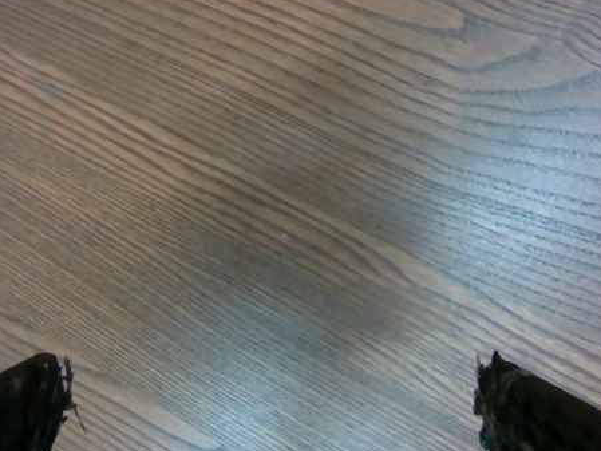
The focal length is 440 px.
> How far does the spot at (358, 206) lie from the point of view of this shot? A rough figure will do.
In this image, the depth of the spot at (358, 206) is roughly 24 cm.
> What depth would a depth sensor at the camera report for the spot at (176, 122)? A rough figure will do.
Looking through the camera, the spot at (176, 122) is about 26 cm away.
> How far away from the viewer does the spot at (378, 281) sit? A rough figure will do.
The z-distance from the camera to the spot at (378, 281) is 25 cm.
